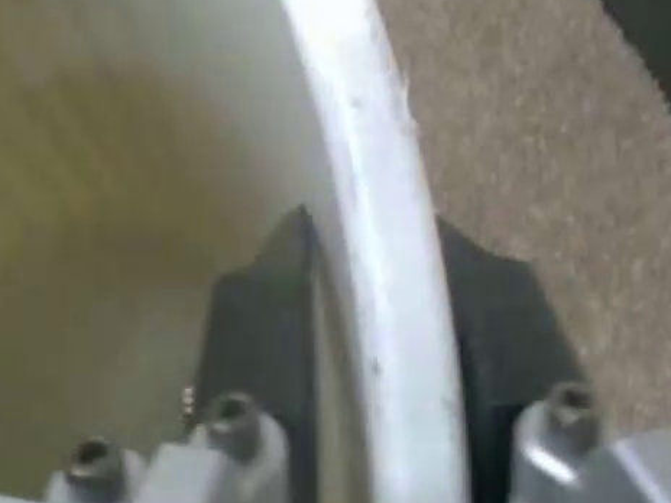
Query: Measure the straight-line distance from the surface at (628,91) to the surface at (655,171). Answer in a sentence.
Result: The direct distance between the surface at (628,91) and the surface at (655,171) works out to 1.4 inches.
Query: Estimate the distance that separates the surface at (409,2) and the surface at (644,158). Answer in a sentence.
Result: The surface at (409,2) and the surface at (644,158) sit about 5.6 inches from each other.
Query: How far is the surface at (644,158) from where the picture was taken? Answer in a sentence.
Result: In camera coordinates, the surface at (644,158) has a depth of 15.1 inches.
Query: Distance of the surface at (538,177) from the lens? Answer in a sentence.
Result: The depth of the surface at (538,177) is 15.2 inches.
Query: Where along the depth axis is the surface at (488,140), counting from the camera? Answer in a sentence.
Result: The surface at (488,140) is at a depth of 15.3 inches.
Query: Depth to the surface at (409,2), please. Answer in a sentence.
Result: The distance from the camera to the surface at (409,2) comes out to 15.6 inches.
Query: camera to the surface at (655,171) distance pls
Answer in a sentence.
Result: The camera sees the surface at (655,171) at a depth of 15.1 inches.
